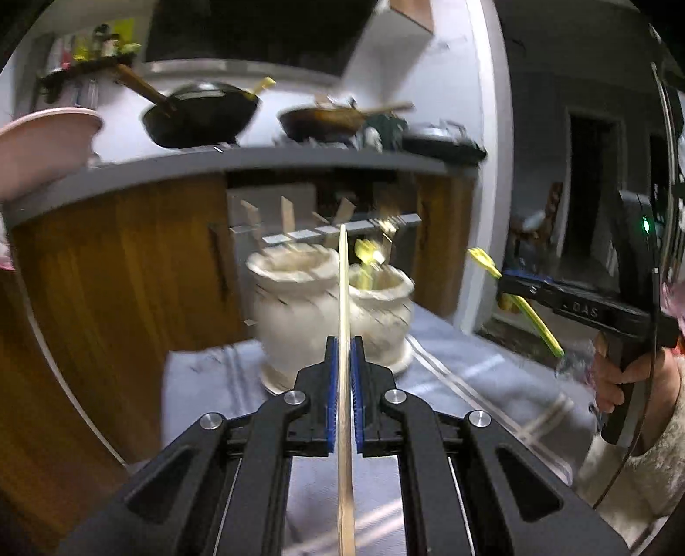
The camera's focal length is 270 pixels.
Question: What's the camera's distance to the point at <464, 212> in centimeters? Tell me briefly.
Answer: The point at <464, 212> appears at a camera distance of 105.5 centimetres.

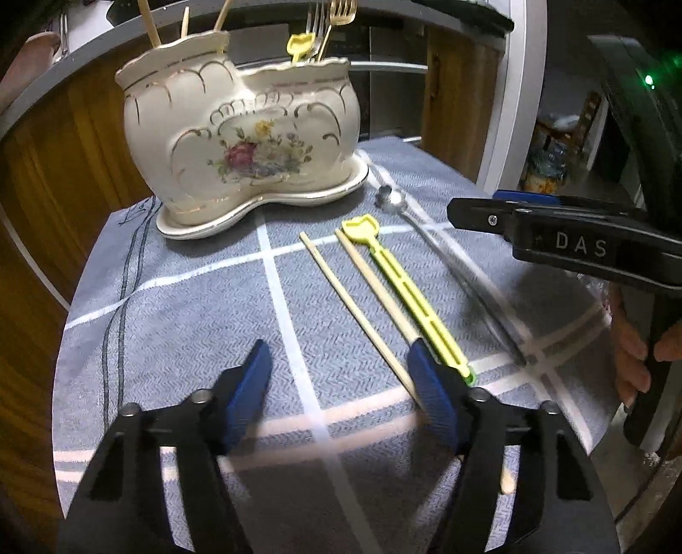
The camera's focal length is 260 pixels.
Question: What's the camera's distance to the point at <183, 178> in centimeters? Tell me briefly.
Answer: The point at <183, 178> appears at a camera distance of 13.7 centimetres.

